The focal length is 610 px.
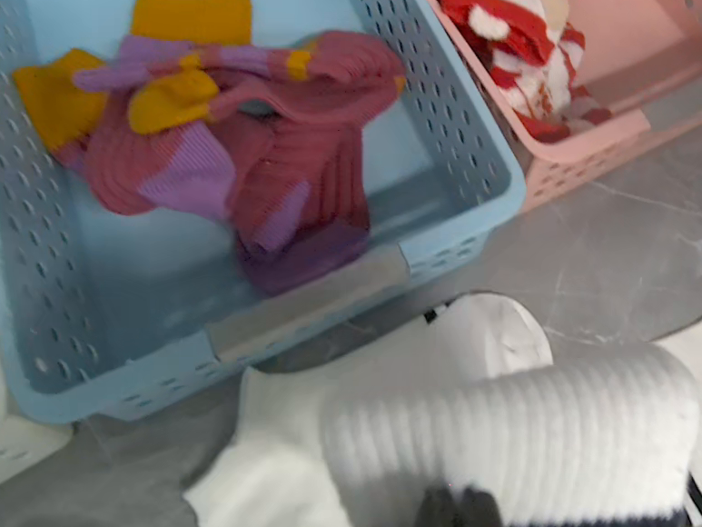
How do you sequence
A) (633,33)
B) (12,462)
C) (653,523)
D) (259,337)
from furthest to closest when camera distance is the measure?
1. (633,33)
2. (12,462)
3. (259,337)
4. (653,523)

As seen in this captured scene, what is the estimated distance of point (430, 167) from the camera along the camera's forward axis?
1.184 feet

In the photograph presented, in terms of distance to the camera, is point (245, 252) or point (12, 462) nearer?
point (12, 462)

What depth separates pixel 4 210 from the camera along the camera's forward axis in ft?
0.932

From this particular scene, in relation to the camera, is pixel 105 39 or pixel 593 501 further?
pixel 105 39

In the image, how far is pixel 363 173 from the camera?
0.365m

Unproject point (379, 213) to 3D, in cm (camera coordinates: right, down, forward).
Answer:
(1.8, -2.8, 35.5)

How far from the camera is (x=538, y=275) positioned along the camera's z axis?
0.340 meters

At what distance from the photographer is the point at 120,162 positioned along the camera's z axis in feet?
1.014

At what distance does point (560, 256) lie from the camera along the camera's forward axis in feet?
1.126

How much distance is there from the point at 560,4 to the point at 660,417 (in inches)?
10.68

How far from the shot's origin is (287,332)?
25.7cm

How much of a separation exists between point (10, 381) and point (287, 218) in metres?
0.131

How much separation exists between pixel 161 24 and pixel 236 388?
8.51 inches

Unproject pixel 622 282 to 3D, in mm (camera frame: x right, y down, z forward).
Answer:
(158, 11, 336)

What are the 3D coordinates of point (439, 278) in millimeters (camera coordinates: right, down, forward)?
(51, 7, 343)

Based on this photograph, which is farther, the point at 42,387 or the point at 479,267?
the point at 479,267

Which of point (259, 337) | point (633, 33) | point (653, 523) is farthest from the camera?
point (633, 33)

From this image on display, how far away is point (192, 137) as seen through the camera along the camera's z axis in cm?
29.5

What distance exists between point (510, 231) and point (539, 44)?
104mm

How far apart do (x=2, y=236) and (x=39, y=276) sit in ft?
0.090

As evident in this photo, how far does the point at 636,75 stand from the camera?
379mm

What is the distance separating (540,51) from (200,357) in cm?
21.2
